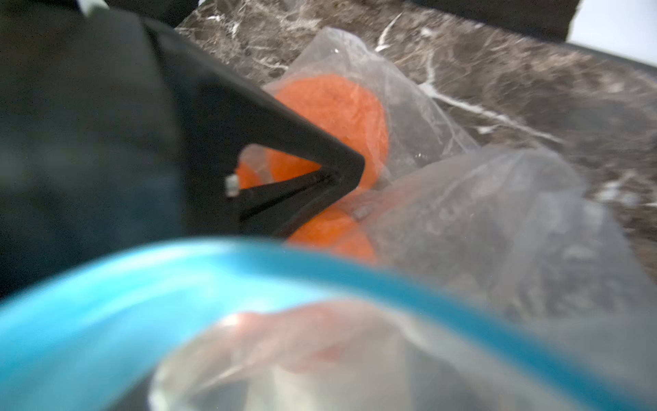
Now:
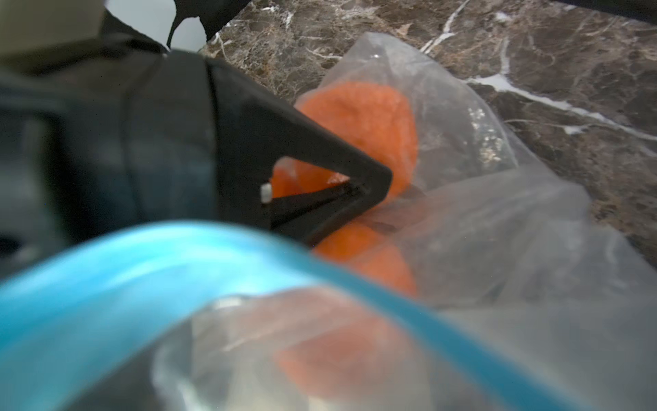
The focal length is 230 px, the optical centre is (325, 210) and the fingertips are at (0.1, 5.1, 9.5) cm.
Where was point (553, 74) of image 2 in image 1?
[468, 82]
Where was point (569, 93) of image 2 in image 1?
[481, 99]
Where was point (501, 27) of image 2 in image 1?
[426, 42]
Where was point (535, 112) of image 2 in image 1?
[455, 116]
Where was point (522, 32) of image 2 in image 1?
[442, 46]
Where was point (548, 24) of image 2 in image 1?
[462, 40]
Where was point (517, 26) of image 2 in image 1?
[438, 41]
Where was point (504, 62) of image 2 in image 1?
[430, 71]
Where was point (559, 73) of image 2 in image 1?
[473, 81]
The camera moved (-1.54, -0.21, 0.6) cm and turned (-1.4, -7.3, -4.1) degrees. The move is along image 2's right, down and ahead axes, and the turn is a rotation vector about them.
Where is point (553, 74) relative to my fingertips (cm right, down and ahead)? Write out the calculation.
In image 1: (468, 82)
Lens distortion: small
With the camera's turn undone = (468, 82) rotated by (1.4, 7.3, 4.1) degrees = (525, 74)
Disparity in x = 525 - 553 = -28 px
Pixels from centre = 525 - 325 = 200 px
Depth = (focal length × move right - pixels from centre × move ahead) / disparity = (230 × (-1.54) - 200 × 0.6) / (-28) = (-354.2 - 120) / (-28) = -474.2 / (-28) = 16.9 cm
Right of the camera ≈ 16.8 cm
Down from the camera ≈ -9.4 cm
From the fingertips = (right, down, depth) - fingertips = (16.8, -9.4, 16.9) - (0.1, 5.1, 9.5) = (16.7, -14.5, 7.4) cm
Between the fingers? no
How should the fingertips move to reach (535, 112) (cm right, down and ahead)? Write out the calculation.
In image 1: (455, 116)
Lens distortion: small
With the camera's turn undone = (455, 116) rotated by (1.4, 7.3, 4.1) degrees = (506, 112)
Disparity in x = 506 - 535 = -29 px
Pixels from centre = 506 - 325 = 181 px
Depth = (focal length × move right - pixels from centre × move ahead) / disparity = (230 × (-1.54) - 181 × 0.6) / (-29) = (-354.2 - 108.6) / (-29) = -462.8 / (-29) = 16.0 cm
Right of the camera ≈ 14.6 cm
Down from the camera ≈ -6.4 cm
From the fingertips = (right, down, depth) - fingertips = (14.6, -6.4, 16.0) - (0.1, 5.1, 9.5) = (14.5, -11.5, 6.5) cm
Between the fingers? no
